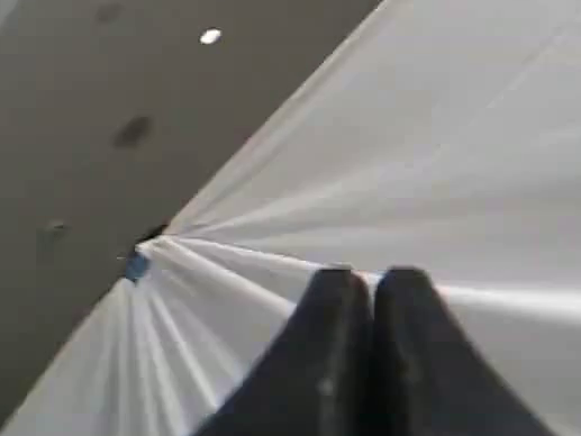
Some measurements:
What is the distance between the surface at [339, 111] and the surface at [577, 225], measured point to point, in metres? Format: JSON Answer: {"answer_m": 0.39}
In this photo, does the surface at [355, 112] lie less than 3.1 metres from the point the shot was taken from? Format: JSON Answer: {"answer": true}
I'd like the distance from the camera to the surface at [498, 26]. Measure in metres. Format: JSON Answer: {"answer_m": 1.41}
